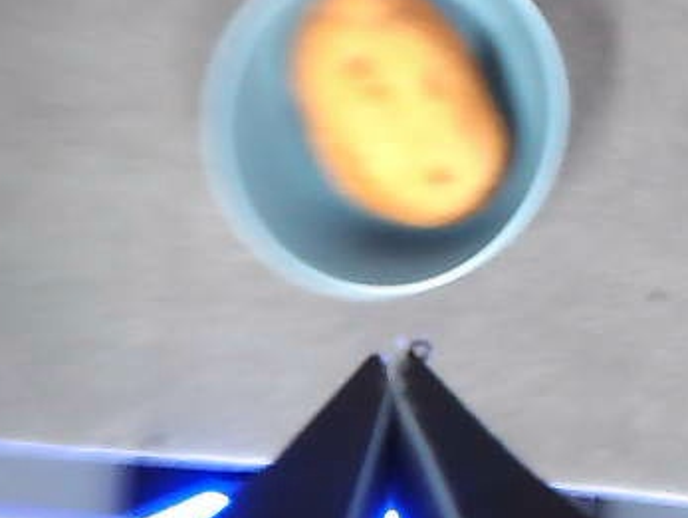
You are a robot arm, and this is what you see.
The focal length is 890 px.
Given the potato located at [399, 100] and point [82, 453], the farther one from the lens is point [82, 453].
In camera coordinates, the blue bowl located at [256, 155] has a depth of 0.325 meters.
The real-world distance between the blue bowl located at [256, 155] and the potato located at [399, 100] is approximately 0.061 meters.
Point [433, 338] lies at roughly 0.351 meters from the camera.
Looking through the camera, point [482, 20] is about 0.315 meters away.
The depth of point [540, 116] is 0.301 meters.
